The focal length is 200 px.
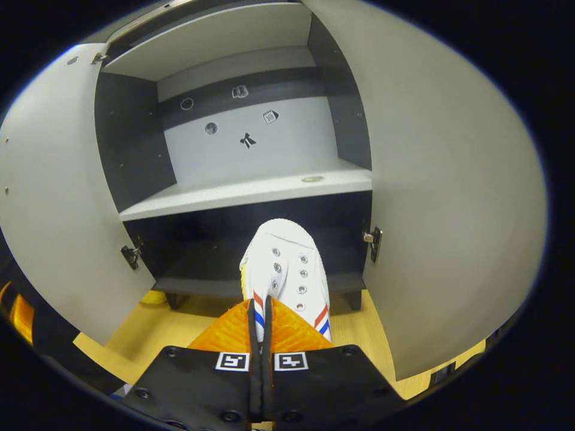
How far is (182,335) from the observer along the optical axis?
11.72 inches

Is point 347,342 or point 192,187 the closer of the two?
point 347,342

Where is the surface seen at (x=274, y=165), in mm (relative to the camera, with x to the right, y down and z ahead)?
(-35, -158, 515)

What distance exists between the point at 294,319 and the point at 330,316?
31.9 centimetres

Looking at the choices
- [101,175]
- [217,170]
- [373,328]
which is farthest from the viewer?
[217,170]

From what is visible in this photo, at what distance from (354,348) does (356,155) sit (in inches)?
14.44

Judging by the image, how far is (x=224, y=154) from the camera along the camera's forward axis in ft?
1.63

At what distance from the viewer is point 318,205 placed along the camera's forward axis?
51.3 cm

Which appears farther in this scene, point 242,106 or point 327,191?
point 242,106

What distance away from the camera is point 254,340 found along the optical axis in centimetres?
7.8

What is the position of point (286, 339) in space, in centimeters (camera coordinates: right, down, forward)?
(0.2, 7.6, 8.4)

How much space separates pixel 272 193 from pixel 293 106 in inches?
13.82

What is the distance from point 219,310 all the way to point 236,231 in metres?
0.25

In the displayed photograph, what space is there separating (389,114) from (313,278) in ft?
0.67

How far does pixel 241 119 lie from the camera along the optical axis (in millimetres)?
451

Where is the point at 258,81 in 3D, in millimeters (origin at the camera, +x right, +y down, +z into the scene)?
(-61, -418, 396)

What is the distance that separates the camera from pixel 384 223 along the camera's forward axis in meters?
0.23

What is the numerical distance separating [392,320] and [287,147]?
0.49 metres

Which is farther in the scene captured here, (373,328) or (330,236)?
(330,236)

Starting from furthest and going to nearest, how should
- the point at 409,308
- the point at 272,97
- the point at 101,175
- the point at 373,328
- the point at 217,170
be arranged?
the point at 217,170, the point at 272,97, the point at 373,328, the point at 101,175, the point at 409,308

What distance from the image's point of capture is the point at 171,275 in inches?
13.76

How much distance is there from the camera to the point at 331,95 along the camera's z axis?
0.37 metres

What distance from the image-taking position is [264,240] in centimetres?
16.2
